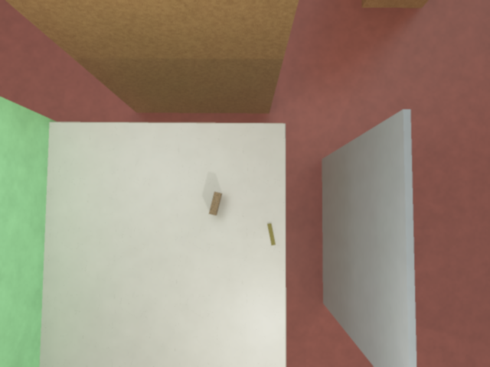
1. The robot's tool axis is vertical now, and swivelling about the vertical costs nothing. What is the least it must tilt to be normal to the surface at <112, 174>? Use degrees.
0
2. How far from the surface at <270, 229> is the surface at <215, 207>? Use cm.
18
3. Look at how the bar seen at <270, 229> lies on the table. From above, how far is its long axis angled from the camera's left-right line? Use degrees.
79
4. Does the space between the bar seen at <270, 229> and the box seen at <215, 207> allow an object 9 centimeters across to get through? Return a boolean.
true
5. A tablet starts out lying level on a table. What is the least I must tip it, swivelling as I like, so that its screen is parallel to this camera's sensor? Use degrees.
4
